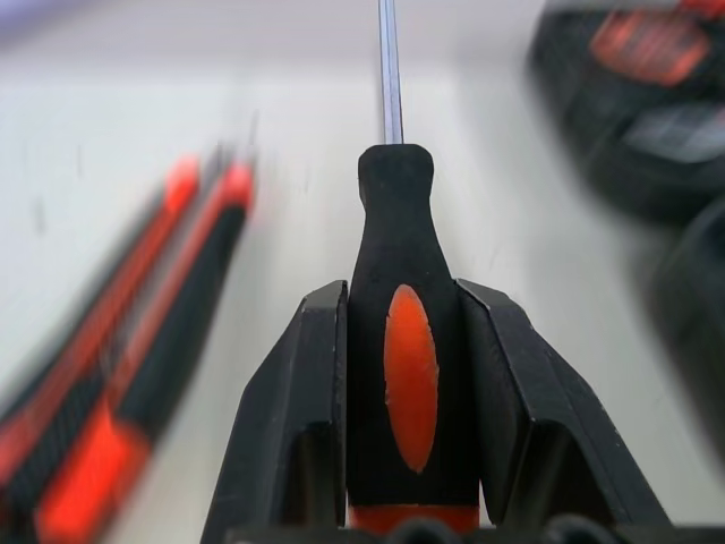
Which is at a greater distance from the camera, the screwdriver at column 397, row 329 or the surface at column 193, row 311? the surface at column 193, row 311
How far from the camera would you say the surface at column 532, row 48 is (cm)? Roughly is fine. approx. 23 cm
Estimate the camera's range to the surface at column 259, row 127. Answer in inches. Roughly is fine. approx. 8 in
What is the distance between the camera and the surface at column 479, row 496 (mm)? approx. 74 mm
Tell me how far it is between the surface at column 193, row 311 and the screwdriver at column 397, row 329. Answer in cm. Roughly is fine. approx. 8 cm
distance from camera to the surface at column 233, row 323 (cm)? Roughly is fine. approx. 14 cm
